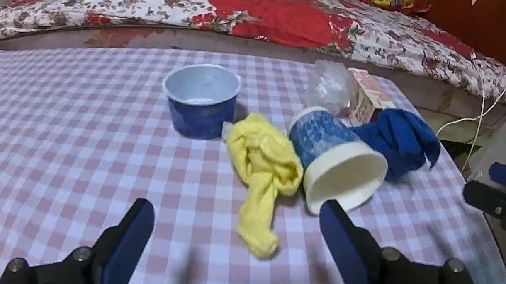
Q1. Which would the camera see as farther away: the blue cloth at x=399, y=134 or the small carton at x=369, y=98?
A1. the small carton

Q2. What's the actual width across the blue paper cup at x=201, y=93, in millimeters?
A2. ~65 millimeters

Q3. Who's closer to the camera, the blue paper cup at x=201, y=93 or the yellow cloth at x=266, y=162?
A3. the yellow cloth

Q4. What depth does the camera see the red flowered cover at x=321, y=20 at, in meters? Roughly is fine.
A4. ~0.46 meters

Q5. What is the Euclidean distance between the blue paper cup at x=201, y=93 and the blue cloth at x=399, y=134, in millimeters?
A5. ~223 millimeters

